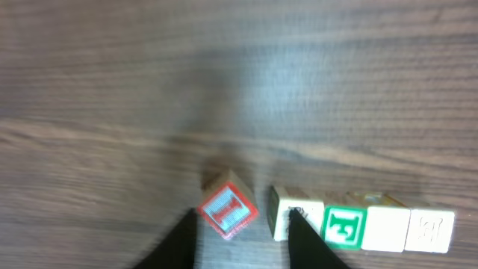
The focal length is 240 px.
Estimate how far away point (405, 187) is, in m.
0.191
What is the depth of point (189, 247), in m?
0.071
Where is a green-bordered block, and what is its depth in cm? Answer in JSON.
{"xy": [344, 217], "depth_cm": 15.9}
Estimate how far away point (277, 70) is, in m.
0.176
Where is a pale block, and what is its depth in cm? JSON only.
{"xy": [387, 217], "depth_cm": 16.1}
